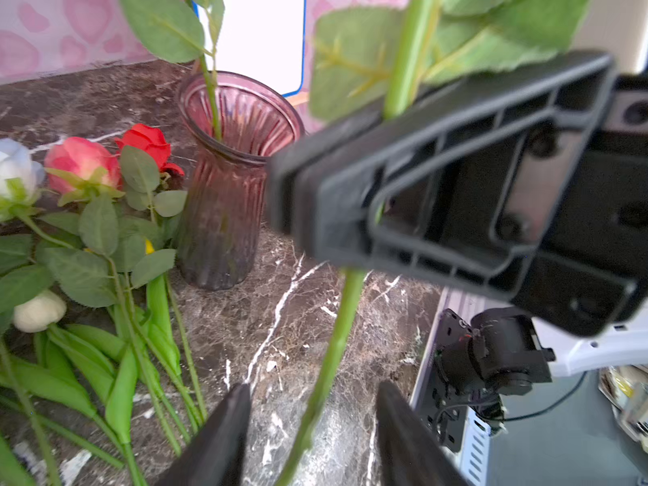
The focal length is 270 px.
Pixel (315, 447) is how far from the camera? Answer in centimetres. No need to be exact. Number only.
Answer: 31
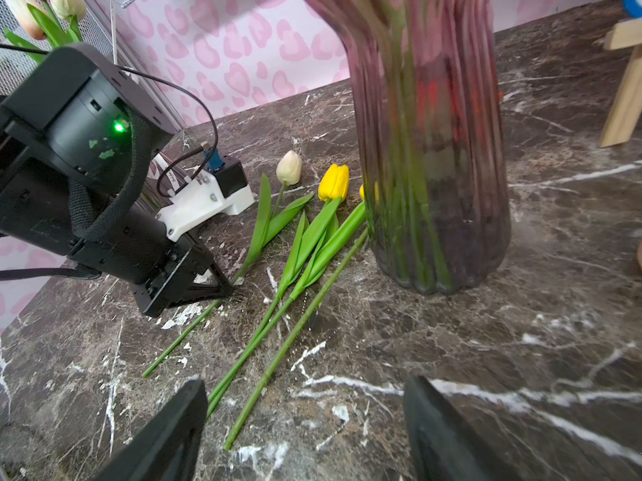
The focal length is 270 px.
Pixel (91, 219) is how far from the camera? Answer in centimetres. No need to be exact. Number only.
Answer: 17
